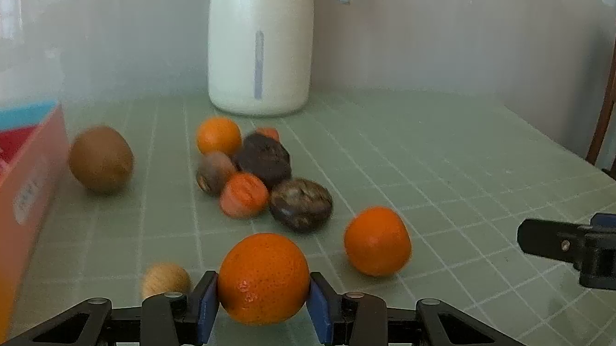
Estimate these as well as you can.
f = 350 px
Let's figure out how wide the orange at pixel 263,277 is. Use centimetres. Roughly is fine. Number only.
4

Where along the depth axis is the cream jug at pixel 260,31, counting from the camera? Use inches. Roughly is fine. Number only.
13

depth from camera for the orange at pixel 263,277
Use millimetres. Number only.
125

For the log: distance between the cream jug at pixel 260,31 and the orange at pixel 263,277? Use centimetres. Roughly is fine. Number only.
30

